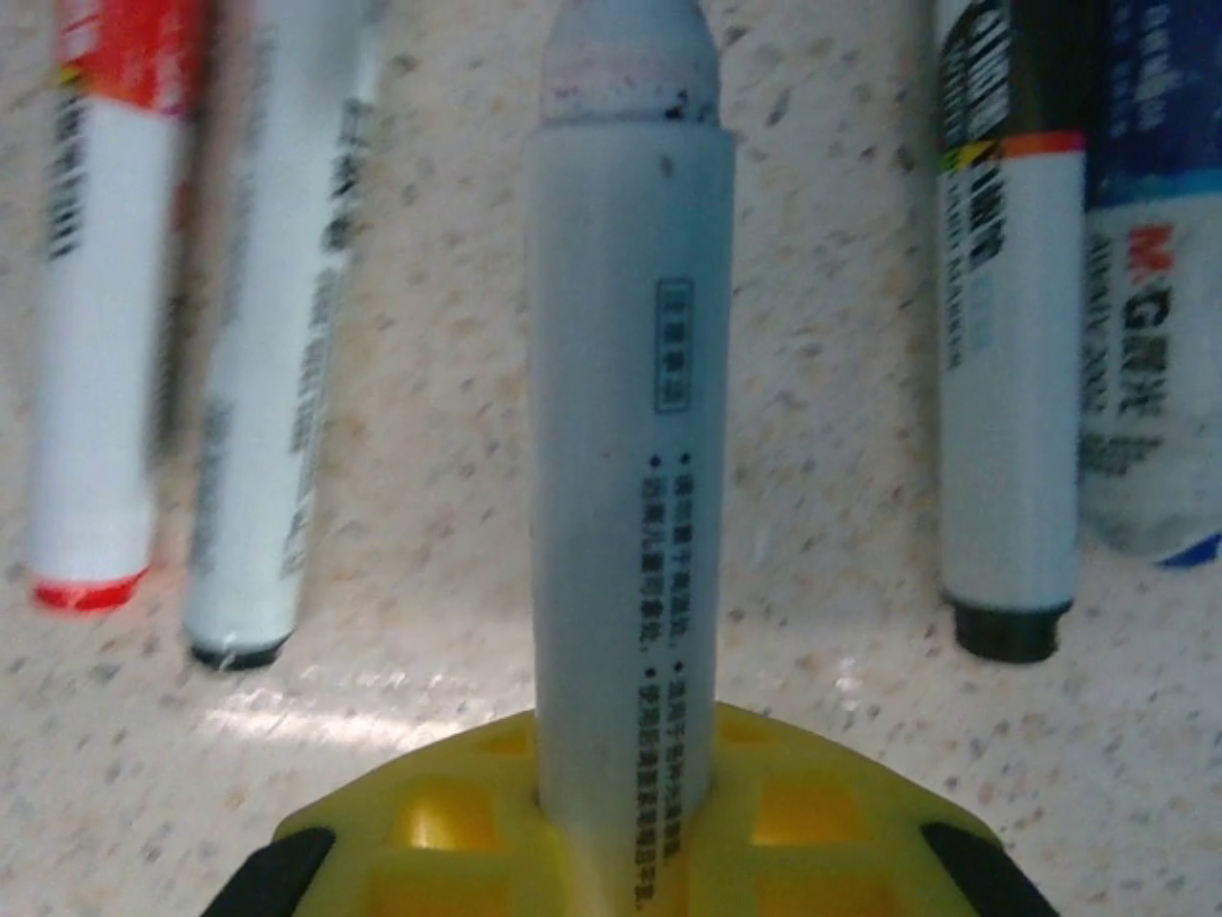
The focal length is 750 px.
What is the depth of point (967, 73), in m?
0.085
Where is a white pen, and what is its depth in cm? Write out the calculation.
Position in the image: (632, 478)
Edges: (531, 451), (722, 456)
Apparent size = √((722 − 531)² + (456 − 451)²) = 191 px
Actual size ≈ 1.5 cm
Depth = focal length × actual size ÷ apparent size = 750 × 1.5 ÷ 191 = 5.9 cm
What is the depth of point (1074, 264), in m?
0.087
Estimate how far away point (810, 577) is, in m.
0.112
